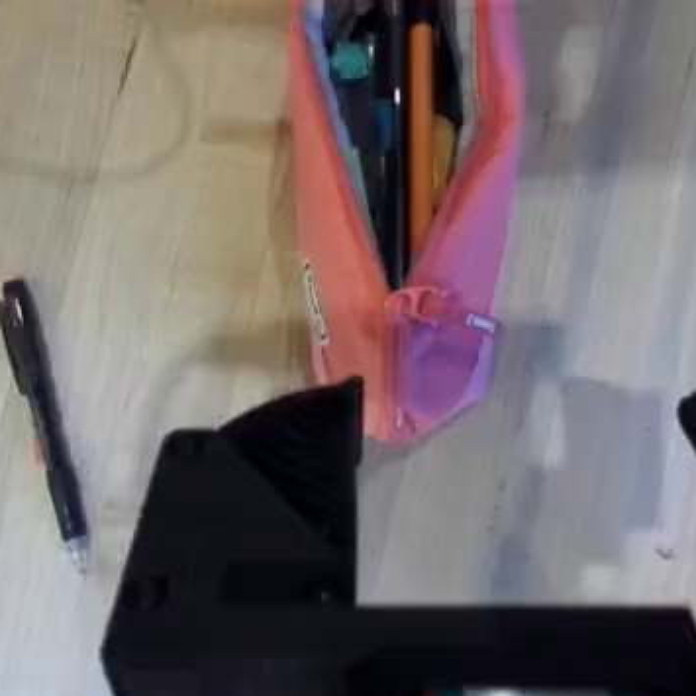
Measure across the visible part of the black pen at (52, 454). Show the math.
True size ≈ 14.3 cm
Edge pixels: (9, 281), (81, 570)
Size in pixels = √((81 - 9)² + (570 - 281)²) = 298 px
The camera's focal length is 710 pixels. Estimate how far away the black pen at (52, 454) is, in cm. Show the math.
Depth = focal length × true size / size in pixels = 710 × 14.3 / 298 = 34.1 cm
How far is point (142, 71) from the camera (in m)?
0.359
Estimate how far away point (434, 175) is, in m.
0.314
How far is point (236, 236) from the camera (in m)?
0.353
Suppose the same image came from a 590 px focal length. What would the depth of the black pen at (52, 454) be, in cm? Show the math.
Depth = focal length × true size / size in pixels = 590 × 14.3 / 298 = 28.3 cm
